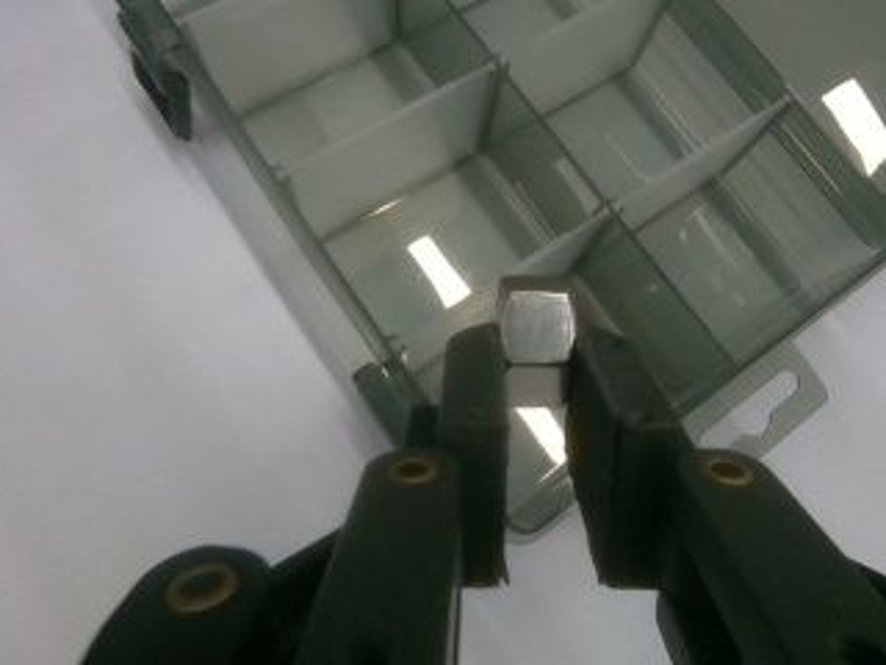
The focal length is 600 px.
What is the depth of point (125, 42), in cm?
18.8
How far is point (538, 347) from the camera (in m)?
0.093
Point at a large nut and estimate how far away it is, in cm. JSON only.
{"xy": [538, 320], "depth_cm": 9.3}
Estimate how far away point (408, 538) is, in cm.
5.7
